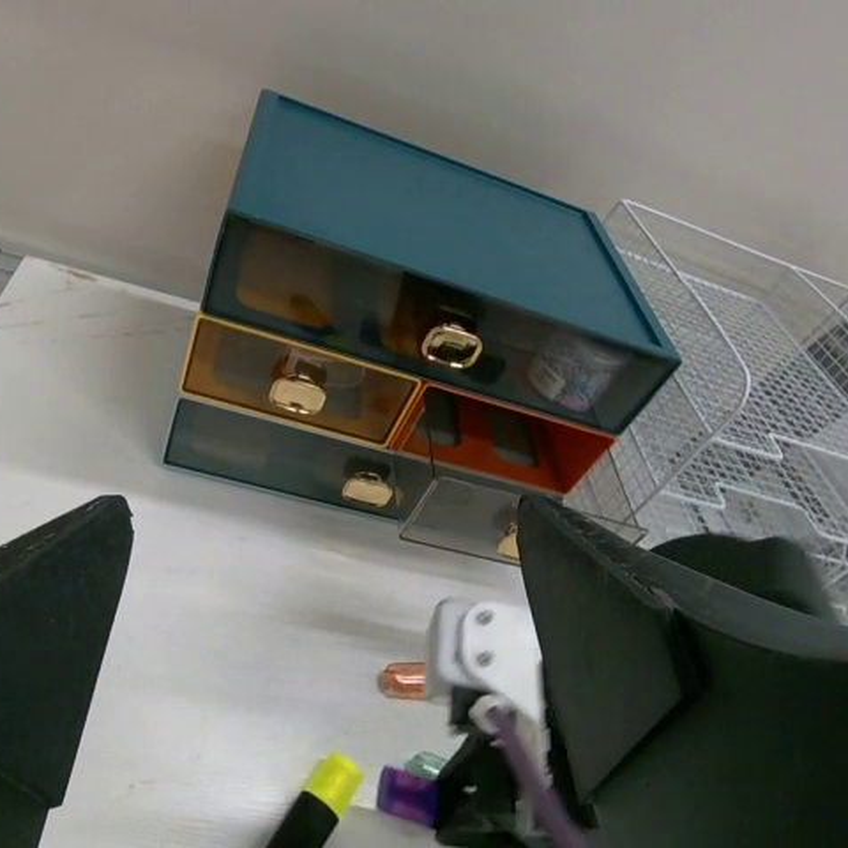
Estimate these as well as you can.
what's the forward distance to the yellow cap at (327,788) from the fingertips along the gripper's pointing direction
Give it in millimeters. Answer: 11 mm.
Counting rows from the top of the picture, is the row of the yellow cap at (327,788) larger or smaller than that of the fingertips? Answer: Larger.
